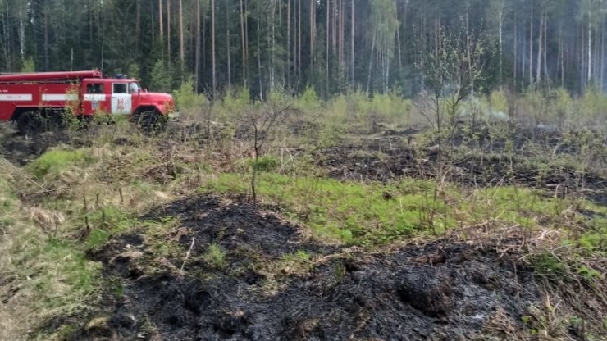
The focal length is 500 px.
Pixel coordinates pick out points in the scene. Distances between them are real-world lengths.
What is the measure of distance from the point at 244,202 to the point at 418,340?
405 cm

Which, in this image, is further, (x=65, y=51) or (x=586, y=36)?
(x=586, y=36)

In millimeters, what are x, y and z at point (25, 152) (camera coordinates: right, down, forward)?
(-8278, -558, 14742)

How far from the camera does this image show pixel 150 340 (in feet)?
12.9

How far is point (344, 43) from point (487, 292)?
42625 millimetres

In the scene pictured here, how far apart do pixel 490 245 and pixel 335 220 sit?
7.04 feet

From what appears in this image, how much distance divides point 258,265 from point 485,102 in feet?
67.4

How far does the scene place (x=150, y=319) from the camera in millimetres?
4317

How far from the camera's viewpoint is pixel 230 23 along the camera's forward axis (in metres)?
36.1

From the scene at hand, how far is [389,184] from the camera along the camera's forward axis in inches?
351

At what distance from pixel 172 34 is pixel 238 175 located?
28655mm

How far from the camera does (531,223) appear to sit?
5.35 m

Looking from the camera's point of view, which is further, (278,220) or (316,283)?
(278,220)

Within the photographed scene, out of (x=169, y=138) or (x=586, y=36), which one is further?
(x=586, y=36)

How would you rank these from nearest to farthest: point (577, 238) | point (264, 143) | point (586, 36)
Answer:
point (577, 238) < point (264, 143) < point (586, 36)

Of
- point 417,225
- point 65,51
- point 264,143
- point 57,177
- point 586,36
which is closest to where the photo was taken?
point 417,225

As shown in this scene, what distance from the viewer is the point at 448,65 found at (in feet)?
25.9

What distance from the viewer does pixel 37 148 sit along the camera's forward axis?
49.6ft

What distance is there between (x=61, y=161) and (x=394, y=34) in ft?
126

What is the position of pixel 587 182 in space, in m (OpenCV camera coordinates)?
(5.52, 0.22, 9.78)

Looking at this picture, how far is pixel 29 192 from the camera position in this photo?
959cm

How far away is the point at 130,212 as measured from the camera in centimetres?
728

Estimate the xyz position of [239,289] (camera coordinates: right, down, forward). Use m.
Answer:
(-0.59, 1.09, 4.64)
